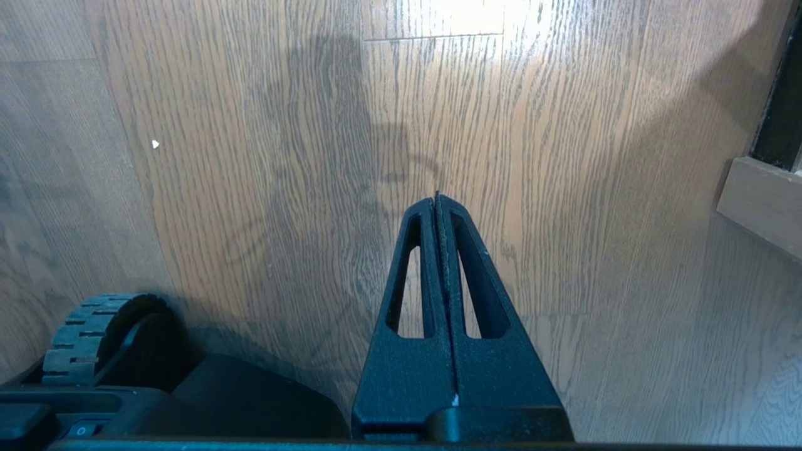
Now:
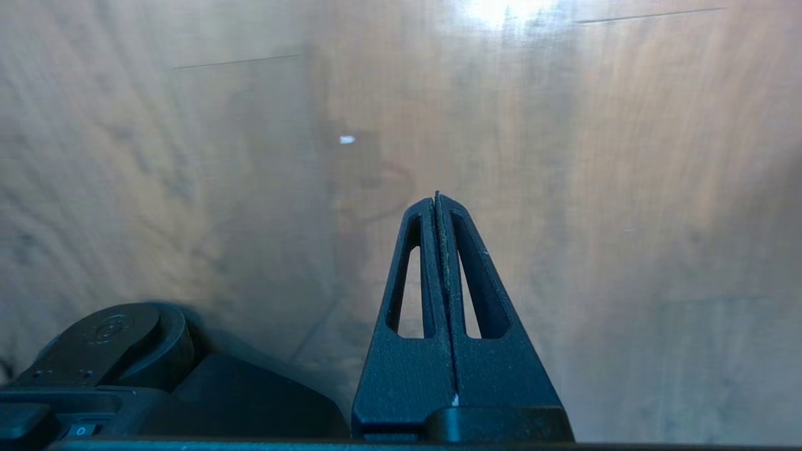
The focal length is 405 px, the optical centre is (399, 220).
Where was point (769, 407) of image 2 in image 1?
[605, 422]
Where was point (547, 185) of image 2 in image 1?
[357, 196]
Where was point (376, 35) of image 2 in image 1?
[167, 42]
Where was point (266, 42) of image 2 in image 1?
[59, 42]
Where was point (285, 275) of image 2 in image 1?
[113, 272]
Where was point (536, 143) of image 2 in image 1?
[339, 155]
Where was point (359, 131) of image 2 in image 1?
[164, 135]
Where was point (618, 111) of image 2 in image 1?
[417, 127]
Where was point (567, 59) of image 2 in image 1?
[359, 74]
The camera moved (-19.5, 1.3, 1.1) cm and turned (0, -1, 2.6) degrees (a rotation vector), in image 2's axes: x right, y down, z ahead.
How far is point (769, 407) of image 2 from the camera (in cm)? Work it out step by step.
Same point in image 1: (605, 422)
Lens distortion: too large to triangulate
Estimated depth ≈ 53.3 cm
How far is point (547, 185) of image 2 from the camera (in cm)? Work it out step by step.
Same point in image 1: (357, 196)
Lens distortion: small
Corrected for the turn = (357, 196) rotated by (0, 1, -2.6) degrees = (363, 198)
Shift in x = 363 - 547 = -184 px
Pixels from centre = 363 - 399 = -36 px
Depth = (focal length × move right - pixels from centre × move ahead) / shift = (405 × (-19.5) - (-36) × 1.1) / (-184) = (-7897.5 - (-39.6)) / (-184) = -7857.9 / (-184) = 42.7 cm
